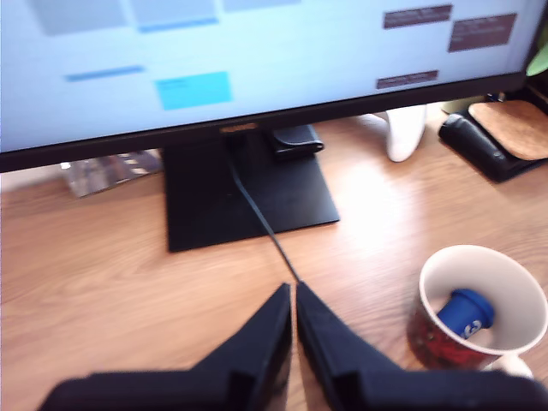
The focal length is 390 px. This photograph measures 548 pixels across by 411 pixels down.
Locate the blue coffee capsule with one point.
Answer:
[466, 311]

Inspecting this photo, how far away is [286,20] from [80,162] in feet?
0.974

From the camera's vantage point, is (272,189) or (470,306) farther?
(272,189)

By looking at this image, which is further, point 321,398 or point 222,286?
point 222,286

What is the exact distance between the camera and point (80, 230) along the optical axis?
0.421m

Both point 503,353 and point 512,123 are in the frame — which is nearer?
point 503,353

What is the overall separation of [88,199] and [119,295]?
14.1cm

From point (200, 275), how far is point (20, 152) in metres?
0.184

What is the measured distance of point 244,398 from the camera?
0.066 m

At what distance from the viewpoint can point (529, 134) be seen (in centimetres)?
43.8

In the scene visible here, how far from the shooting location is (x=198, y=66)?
11.53 inches

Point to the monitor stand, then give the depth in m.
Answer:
(204,204), 0.431 m

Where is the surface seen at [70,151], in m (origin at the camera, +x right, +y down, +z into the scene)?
(-0.168, -0.043, 0.318)

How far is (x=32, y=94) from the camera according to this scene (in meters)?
0.282

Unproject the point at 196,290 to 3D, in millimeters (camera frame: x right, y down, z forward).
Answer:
(-76, 82, 368)

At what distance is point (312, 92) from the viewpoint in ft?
1.082

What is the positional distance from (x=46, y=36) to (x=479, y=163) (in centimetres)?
43.8

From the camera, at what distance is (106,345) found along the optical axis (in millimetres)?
336

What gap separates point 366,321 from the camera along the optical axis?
1.123 feet
